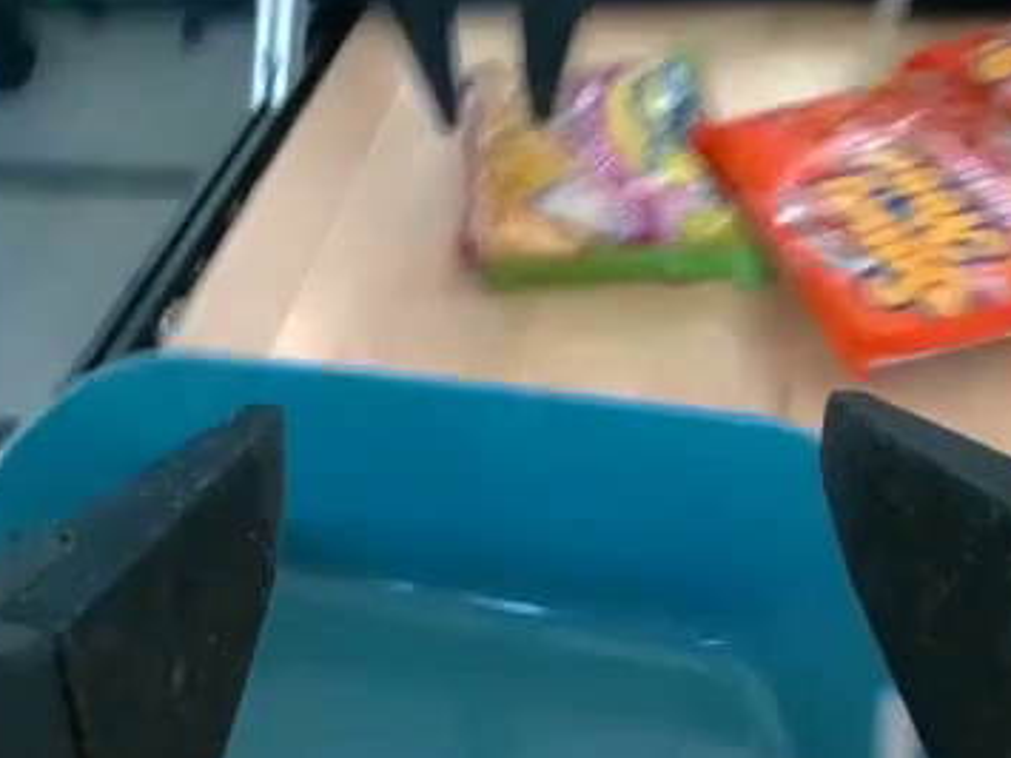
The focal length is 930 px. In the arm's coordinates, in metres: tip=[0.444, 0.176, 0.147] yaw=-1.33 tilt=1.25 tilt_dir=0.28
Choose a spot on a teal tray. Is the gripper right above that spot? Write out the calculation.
Teal tray: at (400, 500)
Going straight down, the gripper lands: below the image
Offset right in the image ≈ -0.039 m
Offset up in the image ≈ 0.084 m
Image right, in the arm's axes = (cos(yaw), sin(yaw)) = (cos(-1.33), sin(-1.33)) = (0.238, -0.971)
Image up, in the arm's axes = (-sin(yaw), cos(yaw)) = (0.971, 0.238)
Move = offset right × image right + offset up × image up = -0.039 × (0.238, -0.971) + 0.084 × (0.971, 0.238) = (0.072, 0.058) m
New position = tip + move = (0.444, 0.176) + (0.072, 0.058) = (0.516, 0.234) m
Distance to move = √(0.072² + 0.058²) = 0.092 m
Lined up (within 0.02 m)? 0.092 ≥ 0.02, so no
